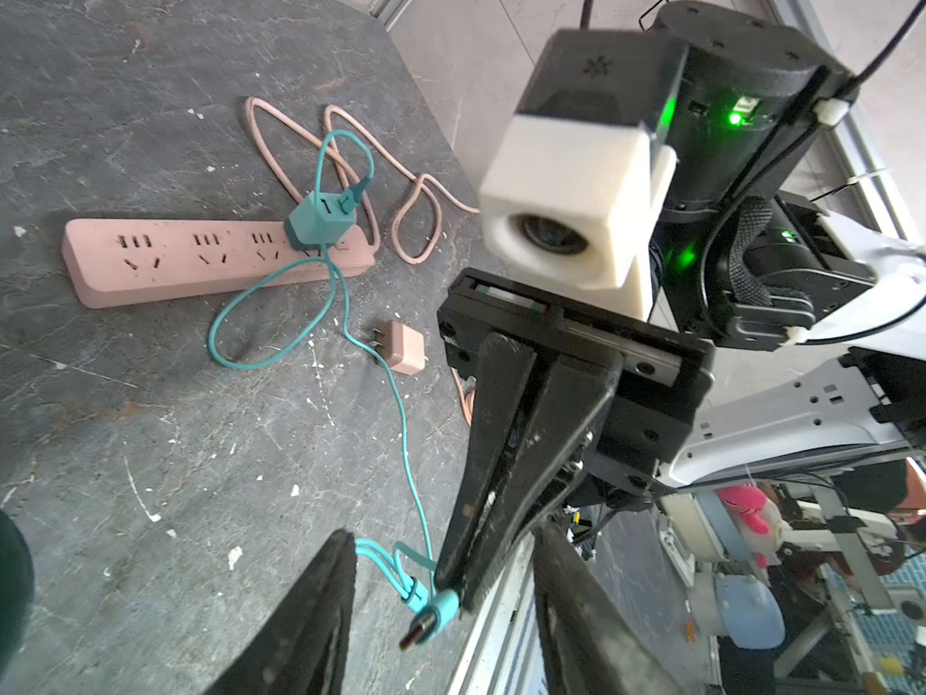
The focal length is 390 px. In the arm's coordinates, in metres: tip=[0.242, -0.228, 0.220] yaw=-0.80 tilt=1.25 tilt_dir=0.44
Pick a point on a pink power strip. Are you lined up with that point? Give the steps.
Pink power strip: at (214, 259)
Going straight down, the gripper lands at: (179, 605)
Gap right in the picture ~ -0.059 m (measured in the arm's xy plane; from this camera angle, the point appears right of the landing spot)
Gap up in the picture ~ 0.184 m
Picture right, in the arm's axes = (cos(yaw), sin(yaw)) = (cos(-0.80), sin(-0.80)) = (0.697, -0.717)
Picture up, in the arm's axes = (-sin(yaw), cos(yaw)) = (0.717, 0.697)
Move = gap right * picture right + gap up * picture up = -0.059 * (0.697, -0.717) + 0.184 * (0.717, 0.697) = (0.091, 0.171) m
New position = tip + move = (0.242, -0.228) + (0.091, 0.171) = (0.333, -0.057) m
Length of the move = sqrt(0.091**2 + 0.171**2) = 0.194 m
Lined up (within 0.02 m)? 0.194 >= 0.02, so no
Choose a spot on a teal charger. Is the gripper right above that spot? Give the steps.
Teal charger: at (320, 222)
Going straight down, the gripper lands at: (179, 605)
Gap right in the picture ~ -0.009 m (measured in the arm's xy plane; from this camera angle, the point appears right of the landing spot)
Gap up in the picture ~ 0.229 m
Picture right, in the arm's axes = (cos(yaw), sin(yaw)) = (cos(-0.80), sin(-0.80)) = (0.697, -0.717)
Picture up, in the arm's axes = (-sin(yaw), cos(yaw)) = (0.717, 0.697)
Move = gap right * picture right + gap up * picture up = -0.009 * (0.697, -0.717) + 0.229 * (0.717, 0.697) = (0.158, 0.166) m
New position = tip + move = (0.242, -0.228) + (0.158, 0.166) = (0.400, -0.062) m
Length of the move = sqrt(0.158**2 + 0.166**2) = 0.229 m
Lined up (within 0.02 m)? 0.229 >= 0.02, so no
